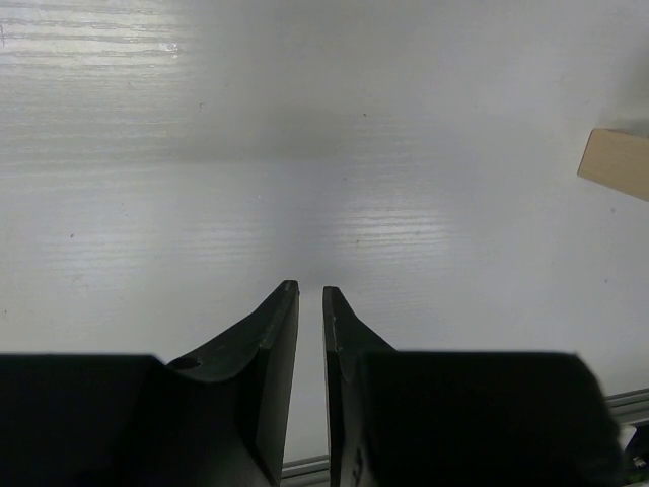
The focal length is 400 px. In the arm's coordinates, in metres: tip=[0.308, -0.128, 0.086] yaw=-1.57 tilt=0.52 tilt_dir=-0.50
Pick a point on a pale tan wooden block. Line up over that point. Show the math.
Pale tan wooden block: pixel (616, 156)
Spot straight below the gripper: (277, 221)
Error right in the picture ≈ 0.193 m
Error up in the picture ≈ 0.032 m
Picture right, in the arm's axes = (cos(yaw), sin(yaw)) = (cos(-1.57), sin(-1.57)) = (0.001, -1.000)
Picture up, in the arm's axes = (-sin(yaw), cos(yaw)) = (1.000, 0.001)
Move = error right · picture right + error up · picture up = 0.193 · (0.001, -1.000) + 0.032 · (1.000, 0.001) = (0.032, -0.193) m
Goal = tip + move = (0.308, -0.128) + (0.032, -0.193) = (0.340, -0.321) m
Length of the move = √(0.032² + (-0.193)²) = 0.196 m
Lined up to begin with (within 0.02 m)? 0.196 ≥ 0.02, so no
